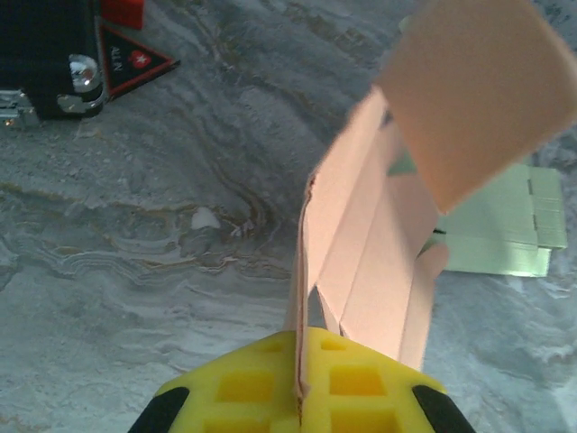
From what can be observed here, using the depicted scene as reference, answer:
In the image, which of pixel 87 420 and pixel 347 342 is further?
pixel 87 420

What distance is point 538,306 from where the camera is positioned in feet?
1.382

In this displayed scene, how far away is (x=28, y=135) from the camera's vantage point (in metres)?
0.241

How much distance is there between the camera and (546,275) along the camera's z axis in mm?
440

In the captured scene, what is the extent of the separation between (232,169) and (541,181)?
39.5 centimetres

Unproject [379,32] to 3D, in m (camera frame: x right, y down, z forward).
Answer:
(0.100, -0.213, 0.407)

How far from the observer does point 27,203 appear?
23.3cm

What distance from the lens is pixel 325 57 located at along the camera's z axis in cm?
36.6

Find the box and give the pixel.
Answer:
[379,253]

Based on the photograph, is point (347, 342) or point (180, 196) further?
point (180, 196)

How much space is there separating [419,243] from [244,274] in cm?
16.8

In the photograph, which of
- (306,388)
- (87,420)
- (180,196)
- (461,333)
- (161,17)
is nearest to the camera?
(306,388)

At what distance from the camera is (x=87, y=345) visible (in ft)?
0.753

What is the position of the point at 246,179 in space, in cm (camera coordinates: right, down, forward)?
(-3.9, -3.2, 30.1)

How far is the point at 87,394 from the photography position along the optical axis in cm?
22.4

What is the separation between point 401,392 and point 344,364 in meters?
0.013

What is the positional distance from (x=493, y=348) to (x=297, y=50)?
0.374 meters

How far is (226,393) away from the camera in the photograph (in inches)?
2.71
